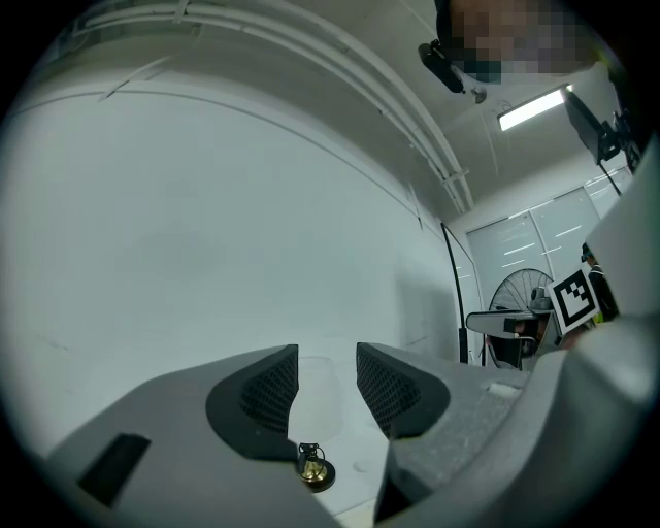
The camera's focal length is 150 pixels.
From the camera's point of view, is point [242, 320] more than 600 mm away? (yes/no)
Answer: No.
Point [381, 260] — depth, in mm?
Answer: 823 mm.
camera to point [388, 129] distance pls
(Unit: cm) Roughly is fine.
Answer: 153 cm.
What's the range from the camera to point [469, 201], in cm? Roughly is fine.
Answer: 185 cm.
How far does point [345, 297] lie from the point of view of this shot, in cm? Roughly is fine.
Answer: 61 cm.
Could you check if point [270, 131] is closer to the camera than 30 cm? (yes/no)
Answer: No.
